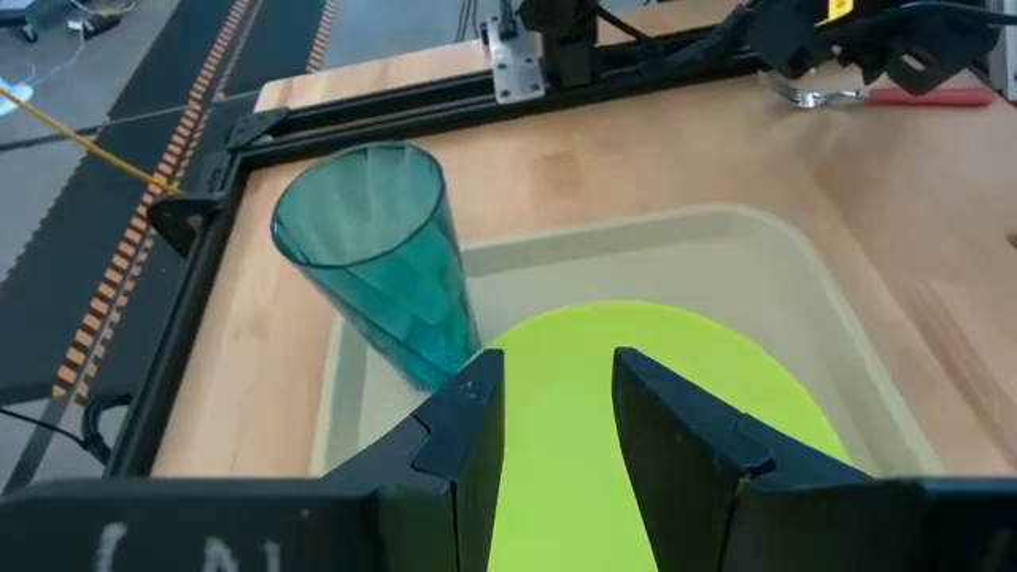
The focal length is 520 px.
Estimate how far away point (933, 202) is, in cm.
38.9
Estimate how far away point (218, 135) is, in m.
2.224
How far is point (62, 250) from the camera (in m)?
1.913
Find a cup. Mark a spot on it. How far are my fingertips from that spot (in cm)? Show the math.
Where the fingertips would meet: pixel (560, 381), depth ≈ 11.0 cm
Cup: pixel (383, 264), depth ≈ 24.2 cm
Ahead = object depth − fingertip depth = 24.2 − 11.0 = 13.2 cm
Right of the fingertips ≈ -7.1 cm
Down from the fingertips ≈ -3.2 cm
Distance = √(ahead² + right² + down²) = √(13.2² + (-7.1)² + (-3.2)²) = 15.3 cm
